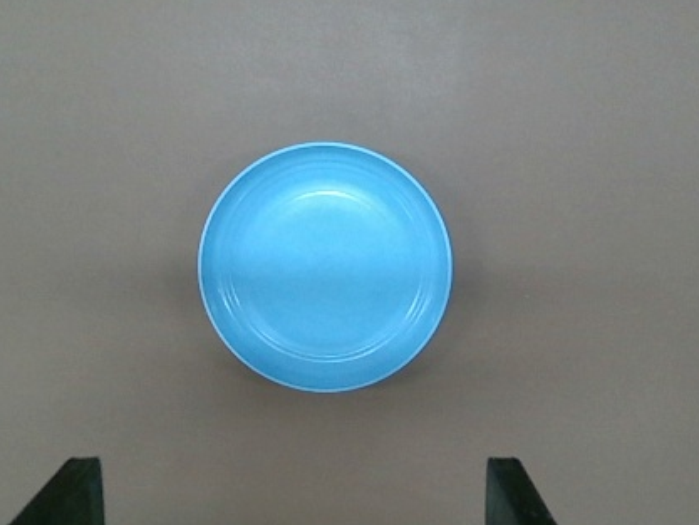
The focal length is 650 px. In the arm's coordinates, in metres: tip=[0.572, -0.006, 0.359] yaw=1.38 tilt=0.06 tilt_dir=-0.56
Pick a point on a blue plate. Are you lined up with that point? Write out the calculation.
Blue plate: pixel (326, 247)
Going straight down, the gripper lands at: (334, 236)
Gap right in the image ≈ -0.008 m
Gap up in the image ≈ -0.009 m
Image right, in the arm's axes = (cos(yaw), sin(yaw)) = (cos(1.38), sin(1.38)) = (0.190, 0.982)
Image up, in the arm's axes = (-sin(yaw), cos(yaw)) = (-0.982, 0.190)
Move = gap right × image right + gap up × image up = -0.008 × (0.190, 0.982) + (-0.009) × (-0.982, 0.190) = (0.007, -0.010) m
Goal = tip + move = (0.572, -0.006) + (0.007, -0.010) = (0.579, -0.016) m
Distance to move = √(0.007² + (-0.010)²) = 0.012 m
Lined up (within 0.02 m)? 0.012 < 0.02, so yes
